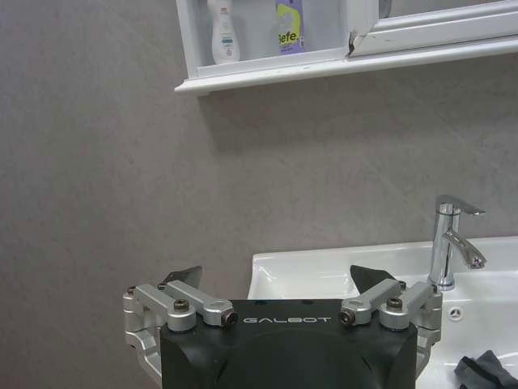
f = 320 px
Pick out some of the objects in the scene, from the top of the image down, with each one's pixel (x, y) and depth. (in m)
- purple box: [290, 20], 0.528 m
- white cabinet: [341, 36], 0.595 m
- white bottle: [225, 46], 0.560 m
- chrome faucet: [449, 209], 0.579 m
- white sink: [480, 315], 0.598 m

